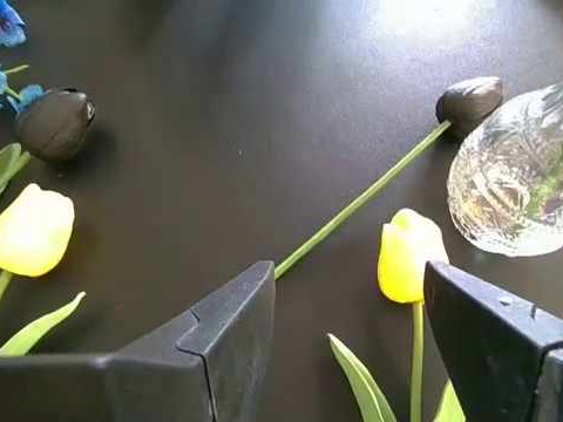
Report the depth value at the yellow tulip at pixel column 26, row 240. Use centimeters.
Its depth is about 18.6 cm.
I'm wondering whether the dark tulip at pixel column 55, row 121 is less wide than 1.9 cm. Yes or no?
No
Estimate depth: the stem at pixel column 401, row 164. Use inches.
That's 9.6 in.
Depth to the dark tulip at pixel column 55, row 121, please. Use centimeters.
Somewhere near 21.4 cm.
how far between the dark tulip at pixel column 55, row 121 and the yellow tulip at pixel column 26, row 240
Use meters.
Roughly 0.071 m in a straight line.
